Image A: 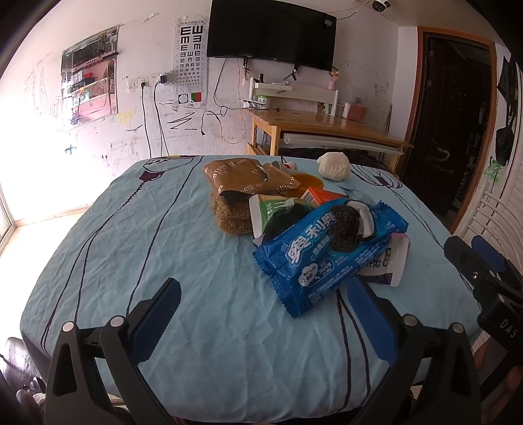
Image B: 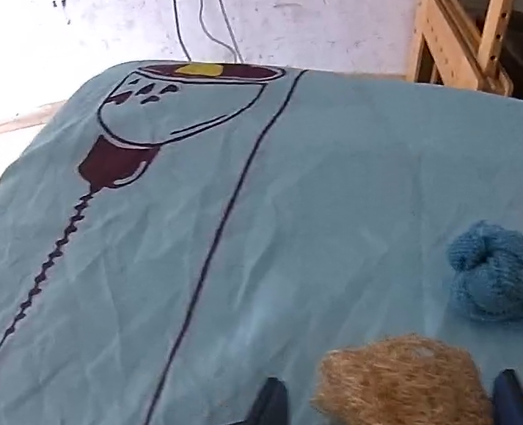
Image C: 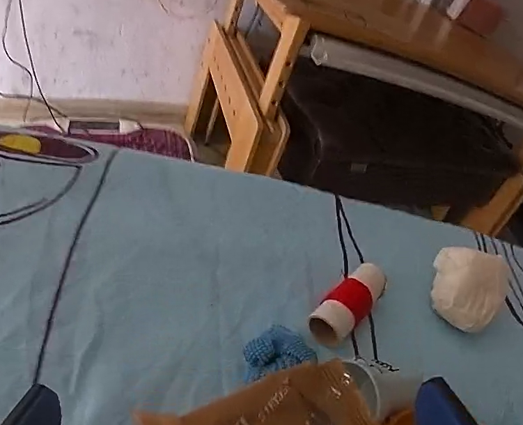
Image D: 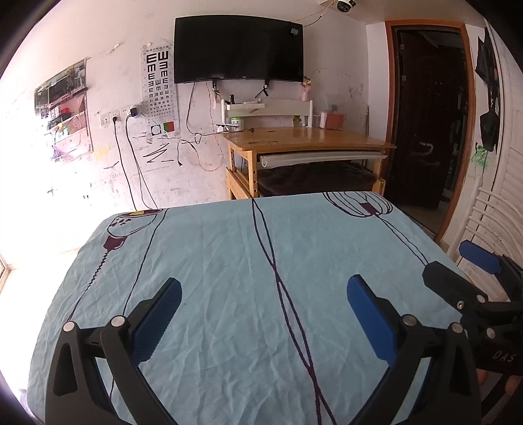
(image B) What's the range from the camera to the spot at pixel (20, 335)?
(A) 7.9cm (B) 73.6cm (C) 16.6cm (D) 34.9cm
(C) 16.6cm
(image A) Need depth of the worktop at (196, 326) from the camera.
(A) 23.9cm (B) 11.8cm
(B) 11.8cm
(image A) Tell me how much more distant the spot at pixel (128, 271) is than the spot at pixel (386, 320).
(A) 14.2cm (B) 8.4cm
(B) 8.4cm
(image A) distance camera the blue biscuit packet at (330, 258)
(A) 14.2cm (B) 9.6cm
(A) 14.2cm
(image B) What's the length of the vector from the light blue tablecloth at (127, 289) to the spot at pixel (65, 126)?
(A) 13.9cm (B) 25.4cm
(A) 13.9cm
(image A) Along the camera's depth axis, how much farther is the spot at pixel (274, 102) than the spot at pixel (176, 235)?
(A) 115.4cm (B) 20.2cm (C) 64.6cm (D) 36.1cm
(A) 115.4cm
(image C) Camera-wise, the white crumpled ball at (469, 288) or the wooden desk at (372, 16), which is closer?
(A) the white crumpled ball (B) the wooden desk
(A) the white crumpled ball
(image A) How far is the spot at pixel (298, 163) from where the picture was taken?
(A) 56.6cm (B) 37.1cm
(B) 37.1cm
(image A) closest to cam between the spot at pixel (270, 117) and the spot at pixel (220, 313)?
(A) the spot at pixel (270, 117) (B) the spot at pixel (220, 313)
(B) the spot at pixel (220, 313)
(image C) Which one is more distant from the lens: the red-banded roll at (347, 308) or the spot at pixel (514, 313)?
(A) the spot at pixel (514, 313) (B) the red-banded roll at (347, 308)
(A) the spot at pixel (514, 313)
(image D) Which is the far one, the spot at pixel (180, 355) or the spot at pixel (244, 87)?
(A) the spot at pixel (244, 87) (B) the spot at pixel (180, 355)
(A) the spot at pixel (244, 87)
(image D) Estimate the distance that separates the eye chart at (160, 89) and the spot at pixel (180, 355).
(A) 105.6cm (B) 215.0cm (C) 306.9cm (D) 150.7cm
(D) 150.7cm
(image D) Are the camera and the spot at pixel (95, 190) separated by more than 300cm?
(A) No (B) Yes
(A) No
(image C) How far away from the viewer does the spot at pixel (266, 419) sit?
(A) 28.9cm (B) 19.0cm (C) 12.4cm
(C) 12.4cm
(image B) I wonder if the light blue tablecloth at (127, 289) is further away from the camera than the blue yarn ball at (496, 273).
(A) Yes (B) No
(A) Yes
